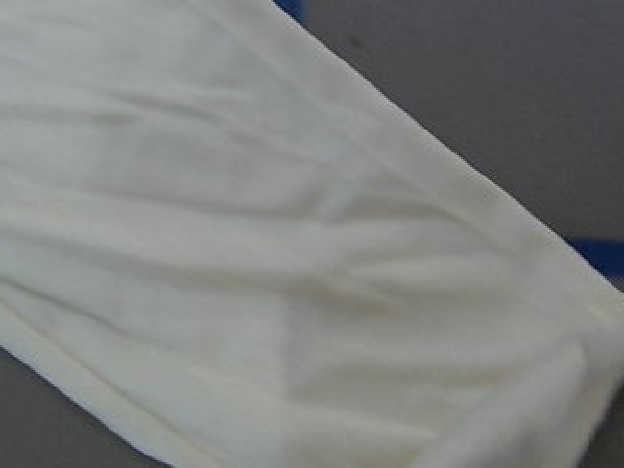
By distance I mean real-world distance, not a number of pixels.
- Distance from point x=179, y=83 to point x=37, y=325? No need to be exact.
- roughly 9 cm
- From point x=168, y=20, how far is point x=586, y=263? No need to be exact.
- roughly 14 cm
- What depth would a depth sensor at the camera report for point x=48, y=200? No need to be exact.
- roughly 27 cm
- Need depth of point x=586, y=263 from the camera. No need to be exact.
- roughly 24 cm
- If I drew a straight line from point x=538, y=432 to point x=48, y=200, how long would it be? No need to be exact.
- roughly 15 cm
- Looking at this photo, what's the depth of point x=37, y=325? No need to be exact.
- roughly 27 cm
